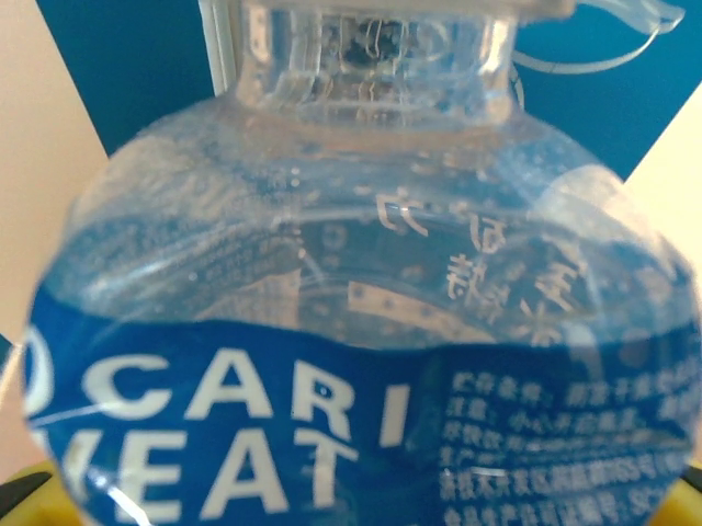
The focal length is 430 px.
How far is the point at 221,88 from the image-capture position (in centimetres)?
32.5

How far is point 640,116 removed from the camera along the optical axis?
0.235m

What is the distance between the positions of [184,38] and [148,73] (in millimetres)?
36

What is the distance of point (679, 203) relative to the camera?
25.5 cm

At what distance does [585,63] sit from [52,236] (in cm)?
32.1

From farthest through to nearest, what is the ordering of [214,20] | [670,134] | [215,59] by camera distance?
[215,59] → [214,20] → [670,134]

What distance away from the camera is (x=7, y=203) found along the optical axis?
0.224m

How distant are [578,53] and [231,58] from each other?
0.741ft

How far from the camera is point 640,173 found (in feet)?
0.837

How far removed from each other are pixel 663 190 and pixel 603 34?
0.100 meters

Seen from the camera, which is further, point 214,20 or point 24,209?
point 214,20

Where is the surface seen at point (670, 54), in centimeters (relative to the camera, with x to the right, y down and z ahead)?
(15.7, -10.3, 21.1)

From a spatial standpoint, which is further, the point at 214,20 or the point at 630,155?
the point at 214,20

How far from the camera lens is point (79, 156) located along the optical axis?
9.85 inches

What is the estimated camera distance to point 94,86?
9.45 inches

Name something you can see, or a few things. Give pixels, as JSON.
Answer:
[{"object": "blue label", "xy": [351, 362]}]

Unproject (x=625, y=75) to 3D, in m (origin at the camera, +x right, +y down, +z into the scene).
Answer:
(0.145, -0.099, 0.226)

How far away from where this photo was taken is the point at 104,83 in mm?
245
